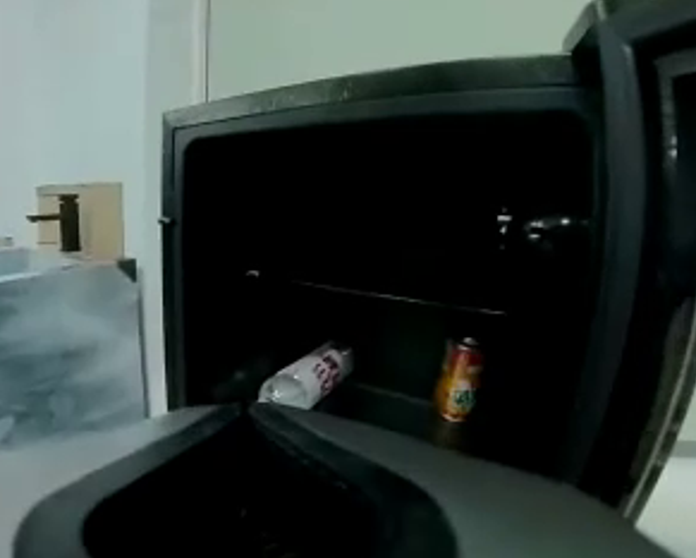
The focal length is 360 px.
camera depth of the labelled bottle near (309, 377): 52.3 cm
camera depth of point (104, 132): 86.6 cm
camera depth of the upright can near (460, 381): 50.6 cm
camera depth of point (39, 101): 97.9 cm
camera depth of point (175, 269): 34.2 cm
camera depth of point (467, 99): 22.3 cm
